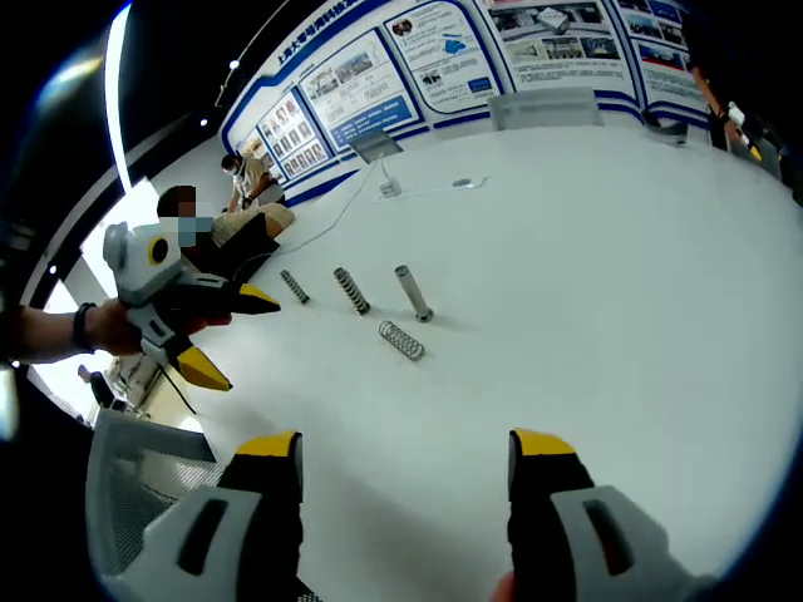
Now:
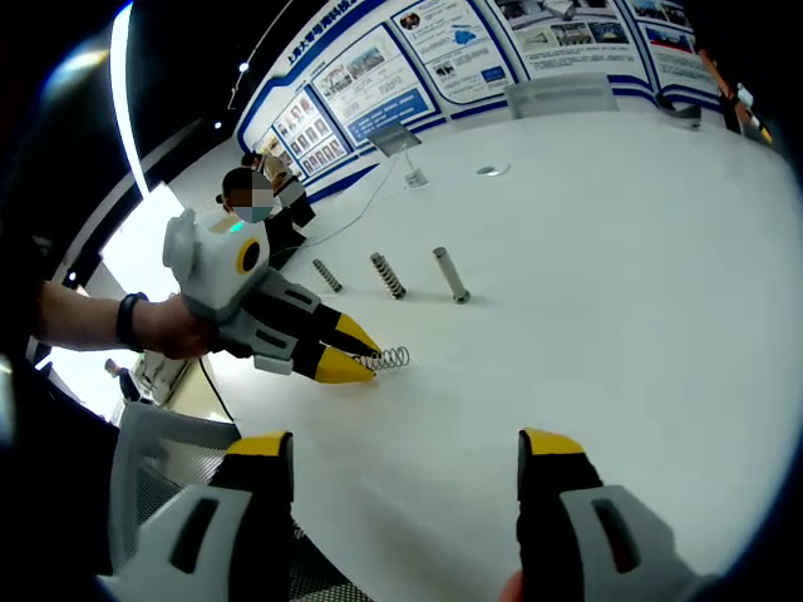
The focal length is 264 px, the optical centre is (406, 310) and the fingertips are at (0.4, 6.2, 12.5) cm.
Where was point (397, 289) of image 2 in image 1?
[361, 304]
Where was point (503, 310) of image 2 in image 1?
[467, 330]
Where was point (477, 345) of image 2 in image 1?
[439, 366]
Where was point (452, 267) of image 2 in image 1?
[414, 286]
